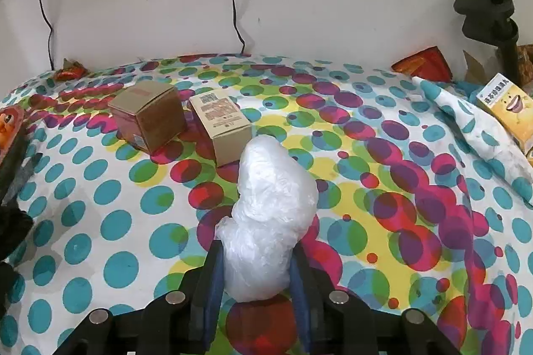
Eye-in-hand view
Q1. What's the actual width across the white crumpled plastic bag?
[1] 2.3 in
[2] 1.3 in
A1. [2] 1.3 in

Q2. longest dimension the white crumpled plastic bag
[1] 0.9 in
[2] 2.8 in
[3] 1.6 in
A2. [2] 2.8 in

